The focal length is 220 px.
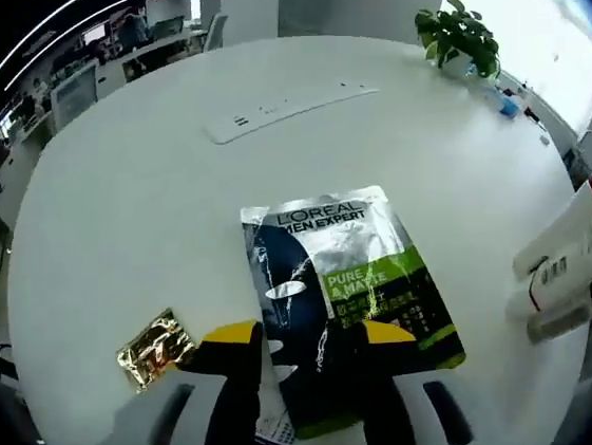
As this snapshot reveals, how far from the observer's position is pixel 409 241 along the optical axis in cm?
15.2

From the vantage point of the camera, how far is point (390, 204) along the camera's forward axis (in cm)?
17.7

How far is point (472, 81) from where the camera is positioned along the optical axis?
570 millimetres

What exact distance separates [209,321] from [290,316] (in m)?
0.05

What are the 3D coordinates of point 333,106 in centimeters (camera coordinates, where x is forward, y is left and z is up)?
(27.3, -5.1, 15.9)

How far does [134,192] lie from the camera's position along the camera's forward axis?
184 millimetres

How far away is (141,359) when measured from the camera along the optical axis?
101 millimetres

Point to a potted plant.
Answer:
(455, 40)

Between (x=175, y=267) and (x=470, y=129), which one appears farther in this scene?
(x=470, y=129)

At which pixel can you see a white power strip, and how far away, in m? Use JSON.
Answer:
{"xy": [285, 109], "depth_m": 0.263}

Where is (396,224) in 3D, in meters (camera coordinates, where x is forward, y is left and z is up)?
(0.162, -0.078, -0.002)

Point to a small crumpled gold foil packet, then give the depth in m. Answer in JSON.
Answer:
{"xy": [156, 347], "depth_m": 0.108}

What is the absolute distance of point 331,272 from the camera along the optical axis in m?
0.14

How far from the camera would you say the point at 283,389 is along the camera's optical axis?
0.10 metres

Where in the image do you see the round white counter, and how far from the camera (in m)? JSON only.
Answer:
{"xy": [153, 190], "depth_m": 0.185}

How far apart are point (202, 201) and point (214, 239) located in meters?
0.04

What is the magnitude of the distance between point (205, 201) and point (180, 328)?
0.10 metres

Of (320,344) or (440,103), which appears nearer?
(320,344)

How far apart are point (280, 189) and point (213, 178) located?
0.210ft

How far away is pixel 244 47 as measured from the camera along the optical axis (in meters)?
0.55
